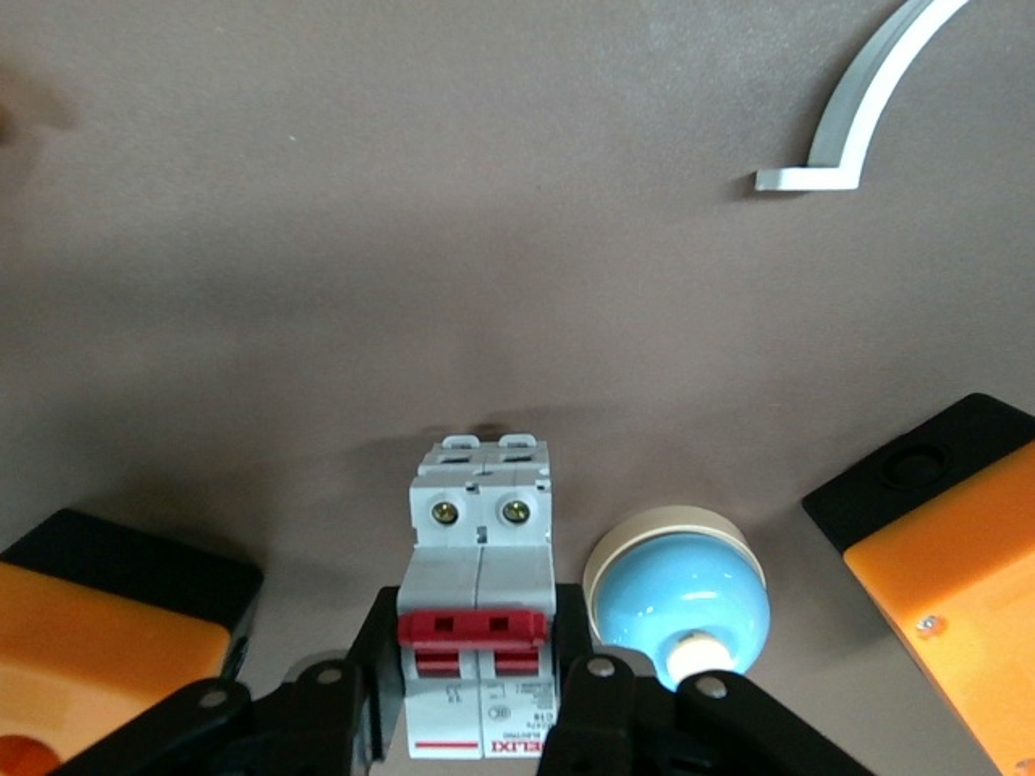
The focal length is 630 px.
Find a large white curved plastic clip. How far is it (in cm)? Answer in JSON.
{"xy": [853, 112], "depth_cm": 16.2}
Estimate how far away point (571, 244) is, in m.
0.191
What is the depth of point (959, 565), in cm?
16.6
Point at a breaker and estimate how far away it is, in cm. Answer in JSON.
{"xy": [476, 594], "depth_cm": 14.1}
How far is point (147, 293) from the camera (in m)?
0.195
